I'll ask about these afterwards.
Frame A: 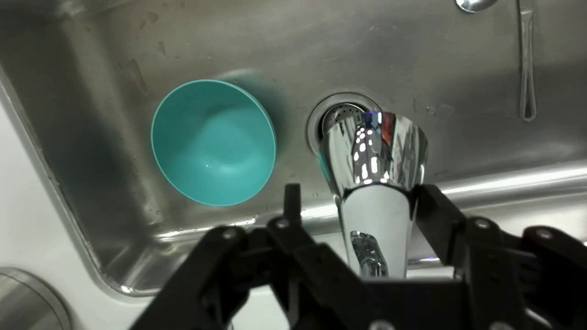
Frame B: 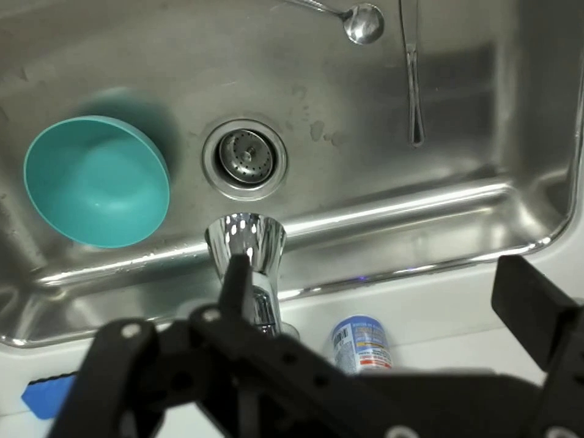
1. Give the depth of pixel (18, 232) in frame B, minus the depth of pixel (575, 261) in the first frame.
52.2 centimetres.
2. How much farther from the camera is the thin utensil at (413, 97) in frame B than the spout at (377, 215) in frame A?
38.5 centimetres.
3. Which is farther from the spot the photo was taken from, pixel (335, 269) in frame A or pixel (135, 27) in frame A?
Pixel (135, 27) in frame A.
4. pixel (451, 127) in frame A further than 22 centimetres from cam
Yes.
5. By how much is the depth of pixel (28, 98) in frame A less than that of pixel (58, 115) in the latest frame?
15.1 centimetres.
